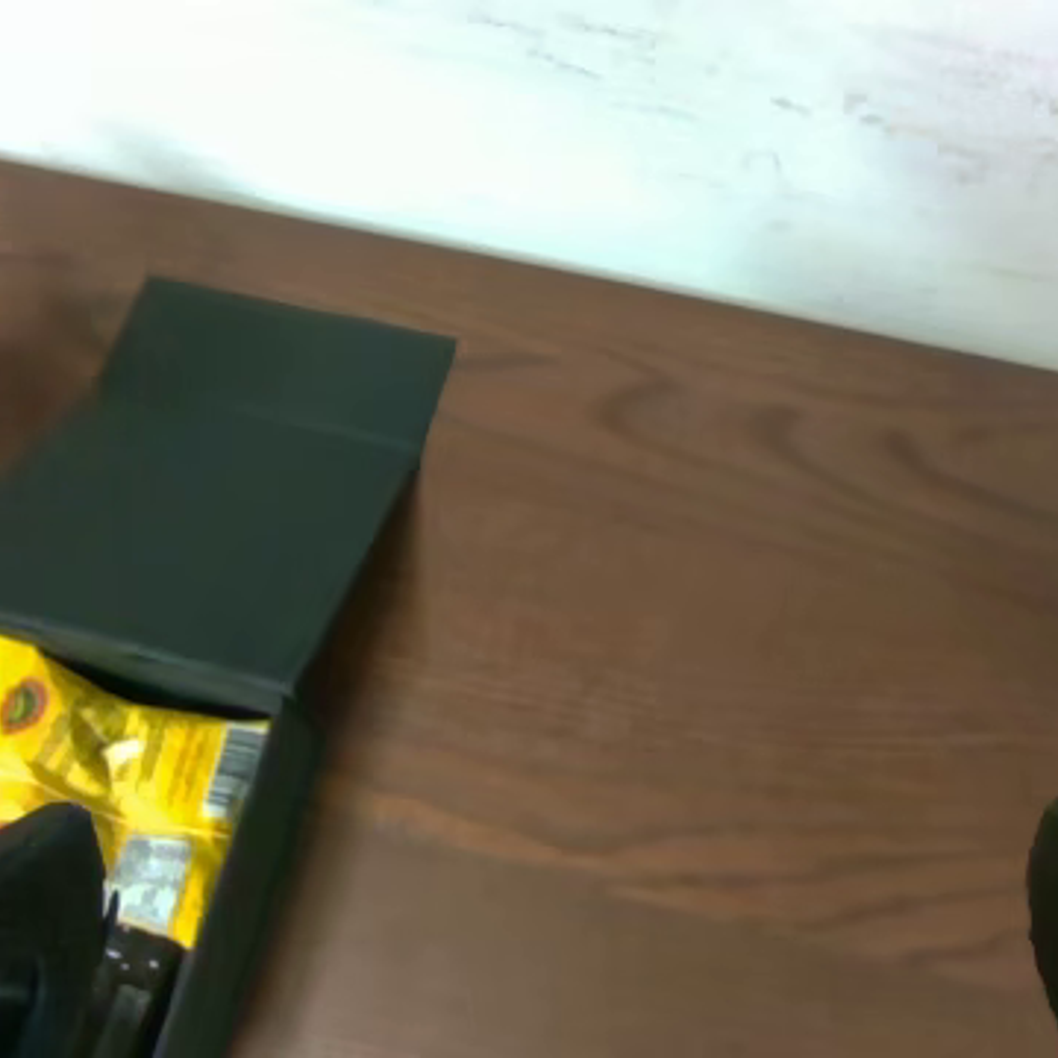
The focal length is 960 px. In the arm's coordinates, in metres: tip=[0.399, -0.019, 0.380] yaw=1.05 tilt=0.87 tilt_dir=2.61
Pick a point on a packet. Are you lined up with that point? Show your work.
Packet: pixel (36, 739)
Spot straight below the gripper: (543, 952)
Error right in the image ~ -0.233 m
Error up in the image ~ 0.084 m
Image right, in the arm's axes = (cos(yaw), sin(yaw)) = (cos(1.05), sin(1.05)) = (0.498, 0.867)
Image up, in the arm's axes = (-sin(yaw), cos(yaw)) = (-0.867, 0.498)
Move = error right * image right + error up * image up = -0.233 * (0.498, 0.867) + 0.084 * (-0.867, 0.498) = (-0.189, -0.160) m
Target = tip + move = (0.399, -0.019) + (-0.189, -0.160) = (0.210, -0.179) m
Length of the move = sqrt((-0.189)**2 + (-0.160)**2) = 0.248 m
Lined up (within 0.02 m)? 0.248 >= 0.02, so no
